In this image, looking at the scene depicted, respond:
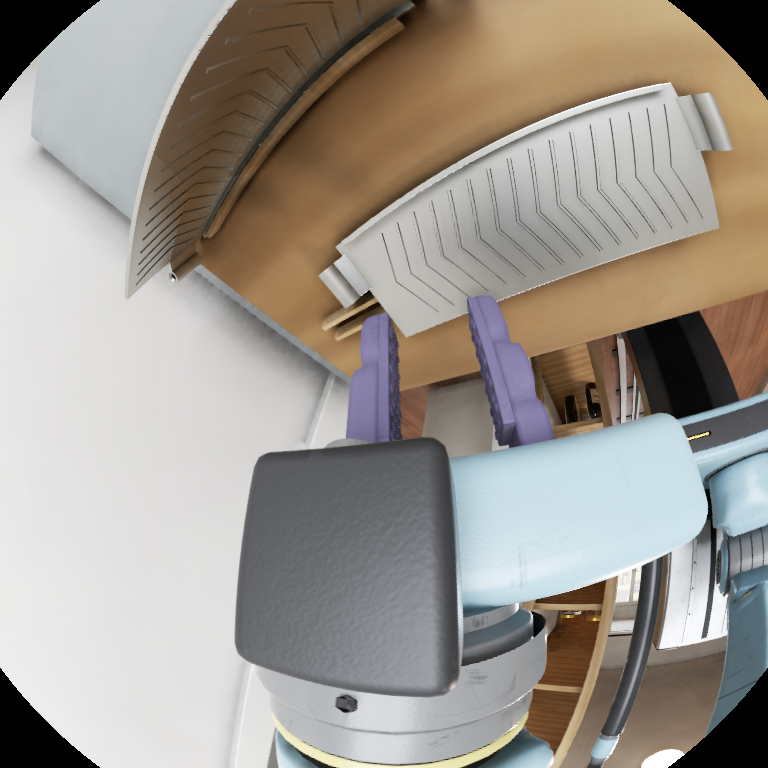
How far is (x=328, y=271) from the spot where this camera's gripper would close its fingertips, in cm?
6.1

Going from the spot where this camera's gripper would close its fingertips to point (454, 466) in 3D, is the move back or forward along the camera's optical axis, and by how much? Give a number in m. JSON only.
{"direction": "back", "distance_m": 0.061}

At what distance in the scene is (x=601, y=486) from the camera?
0.139ft

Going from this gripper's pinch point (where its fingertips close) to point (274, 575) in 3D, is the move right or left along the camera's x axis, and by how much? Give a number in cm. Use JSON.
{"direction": "left", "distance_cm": 1.9}

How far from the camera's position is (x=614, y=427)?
5.0 cm

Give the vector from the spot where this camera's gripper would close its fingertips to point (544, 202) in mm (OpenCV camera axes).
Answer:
(65, -54, -23)

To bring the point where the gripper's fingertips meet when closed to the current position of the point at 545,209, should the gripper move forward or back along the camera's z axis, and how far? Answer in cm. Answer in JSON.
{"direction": "back", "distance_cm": 2.1}

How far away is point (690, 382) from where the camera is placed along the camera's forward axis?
1.465ft

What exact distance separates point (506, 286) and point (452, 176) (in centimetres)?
6.0

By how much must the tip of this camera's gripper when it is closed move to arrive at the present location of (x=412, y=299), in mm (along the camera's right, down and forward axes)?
(12, -24, 40)

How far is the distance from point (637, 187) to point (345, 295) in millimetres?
160

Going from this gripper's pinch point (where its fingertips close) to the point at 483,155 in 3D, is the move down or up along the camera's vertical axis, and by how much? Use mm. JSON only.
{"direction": "up", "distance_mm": 70}

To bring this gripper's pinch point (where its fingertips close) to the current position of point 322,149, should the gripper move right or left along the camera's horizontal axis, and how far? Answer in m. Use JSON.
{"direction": "left", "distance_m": 0.033}

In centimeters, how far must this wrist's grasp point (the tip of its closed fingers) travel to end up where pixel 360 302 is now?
6.9

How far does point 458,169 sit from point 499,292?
0.064 meters

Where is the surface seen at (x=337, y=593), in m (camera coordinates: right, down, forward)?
(-0.006, 0.025, 0.028)

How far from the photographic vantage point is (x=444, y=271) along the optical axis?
0.137 m

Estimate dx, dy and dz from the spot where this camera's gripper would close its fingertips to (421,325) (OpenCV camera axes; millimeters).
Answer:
(18, -11, 50)

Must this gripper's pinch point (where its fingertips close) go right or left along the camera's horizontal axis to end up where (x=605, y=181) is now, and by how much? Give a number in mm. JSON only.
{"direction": "right", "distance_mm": 88}

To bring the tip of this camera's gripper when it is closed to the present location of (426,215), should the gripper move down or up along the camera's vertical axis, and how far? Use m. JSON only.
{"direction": "up", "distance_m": 0.056}
